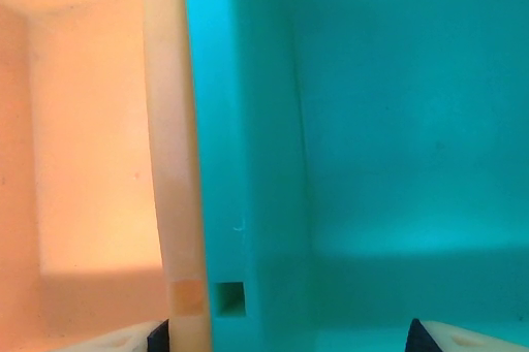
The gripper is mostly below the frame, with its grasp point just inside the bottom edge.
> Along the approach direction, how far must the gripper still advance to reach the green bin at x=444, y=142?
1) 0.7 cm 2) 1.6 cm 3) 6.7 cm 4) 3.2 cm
3) 6.7 cm
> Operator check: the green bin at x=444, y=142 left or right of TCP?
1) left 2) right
2) right
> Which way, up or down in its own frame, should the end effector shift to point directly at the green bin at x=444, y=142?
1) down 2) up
2) up
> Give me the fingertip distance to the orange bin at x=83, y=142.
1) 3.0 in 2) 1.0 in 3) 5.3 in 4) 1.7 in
3) 5.3 in
